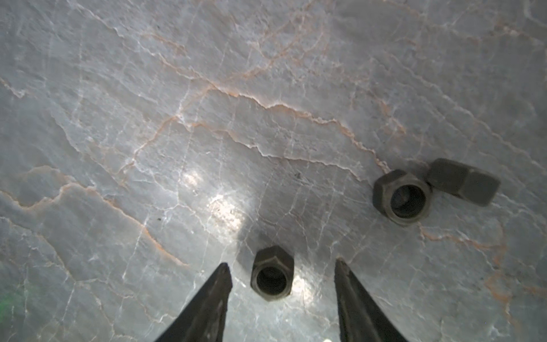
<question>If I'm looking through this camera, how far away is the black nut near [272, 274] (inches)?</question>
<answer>4.0</answer>
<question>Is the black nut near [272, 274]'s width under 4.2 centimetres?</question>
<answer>Yep</answer>
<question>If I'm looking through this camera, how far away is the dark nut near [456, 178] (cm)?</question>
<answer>7.4</answer>
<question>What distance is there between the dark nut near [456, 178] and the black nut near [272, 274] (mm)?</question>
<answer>91</answer>
